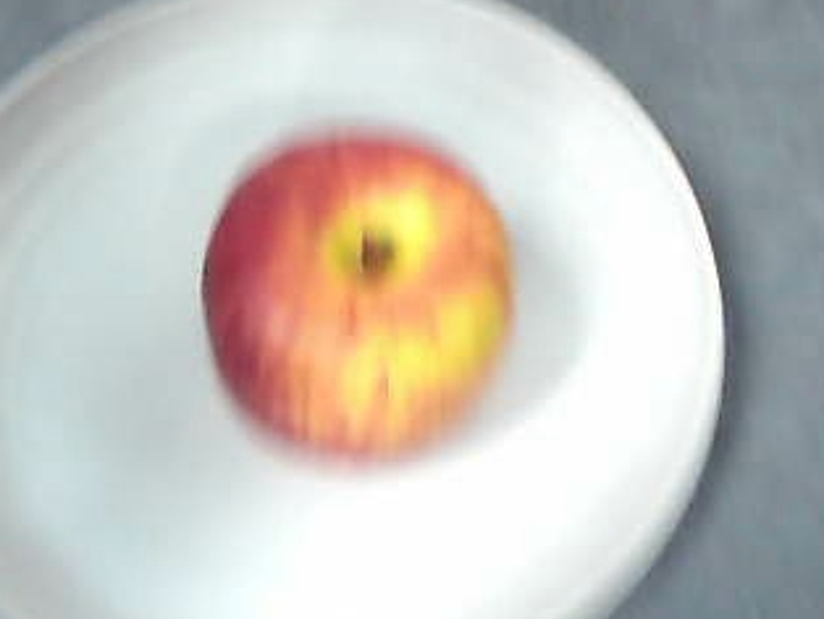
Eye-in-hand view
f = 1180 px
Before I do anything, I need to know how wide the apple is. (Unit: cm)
About 6.4 centimetres.
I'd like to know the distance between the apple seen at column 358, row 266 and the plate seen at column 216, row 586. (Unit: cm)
About 9.2 centimetres.
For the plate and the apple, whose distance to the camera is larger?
The plate.
